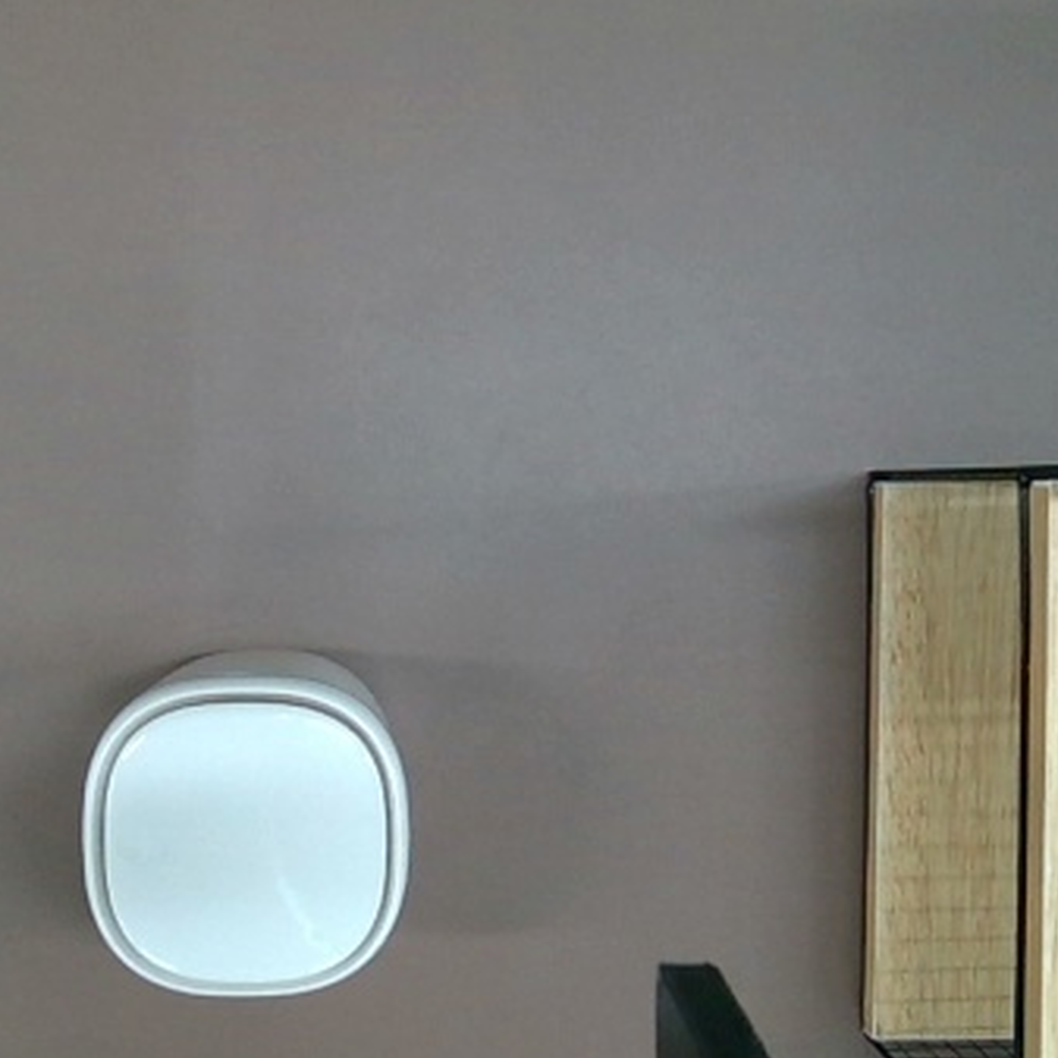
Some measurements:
- the lid est. width: 12.7 centimeters
- distance camera to the lid: 49.0 centimeters
